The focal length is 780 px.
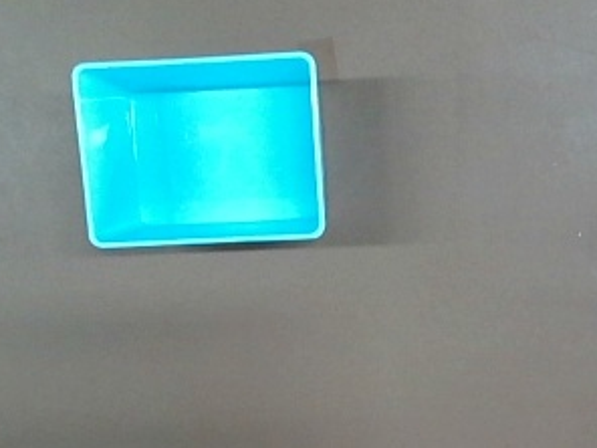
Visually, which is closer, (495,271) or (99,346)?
(495,271)

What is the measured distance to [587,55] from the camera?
0.518 metres

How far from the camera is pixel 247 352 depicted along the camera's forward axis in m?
0.558

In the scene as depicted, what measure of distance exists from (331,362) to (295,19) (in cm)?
23.4

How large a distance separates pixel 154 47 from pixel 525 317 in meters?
0.313

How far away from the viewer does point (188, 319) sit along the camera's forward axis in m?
0.563

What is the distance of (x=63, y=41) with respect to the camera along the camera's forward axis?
56.5 centimetres

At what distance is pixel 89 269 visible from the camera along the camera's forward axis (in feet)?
1.871

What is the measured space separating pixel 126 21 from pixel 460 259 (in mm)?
276

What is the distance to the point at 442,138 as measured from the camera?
21.00 inches

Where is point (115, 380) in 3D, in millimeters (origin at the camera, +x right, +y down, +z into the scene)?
(-130, 113, 572)

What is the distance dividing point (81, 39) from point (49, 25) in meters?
0.023

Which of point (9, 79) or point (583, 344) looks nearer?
point (583, 344)

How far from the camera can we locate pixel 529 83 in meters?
0.524

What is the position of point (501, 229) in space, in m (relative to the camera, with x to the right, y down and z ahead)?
(0.140, 0.003, 0.531)

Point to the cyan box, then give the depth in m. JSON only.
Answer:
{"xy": [200, 152], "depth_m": 0.555}

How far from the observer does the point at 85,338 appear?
0.573 meters
